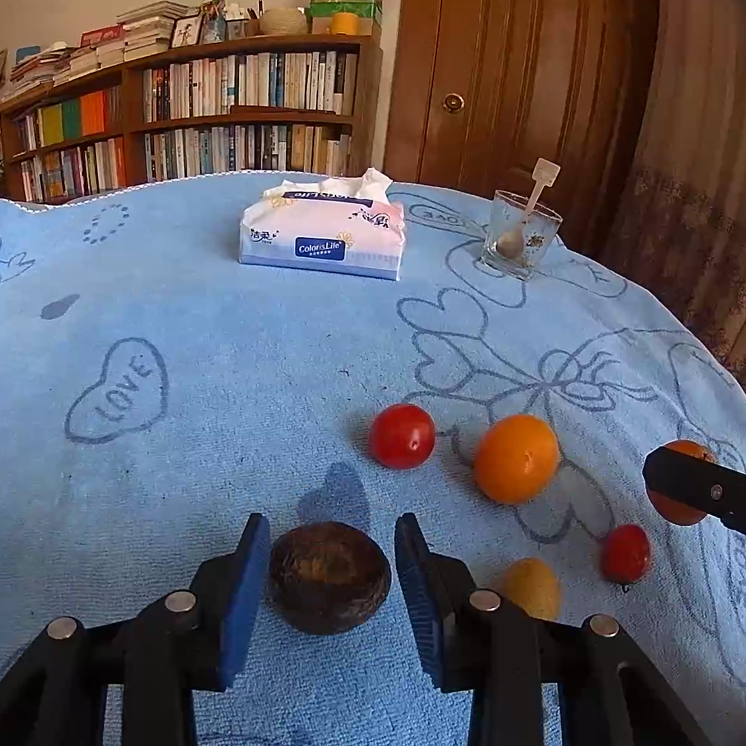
Determine whether the tissue pack near (327,231) or the small yellow fruit near (529,582) is closer to the camera. Format: JSON
=> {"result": "small yellow fruit"}
please estimate depth for the dark wrinkled fruit near (331,576)
[cm] No need to be exact. Format: JSON
=> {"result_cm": 11}
Test: the dark wrinkled fruit near (331,576) width greater than 8 cm? Format: JSON
=> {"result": false}
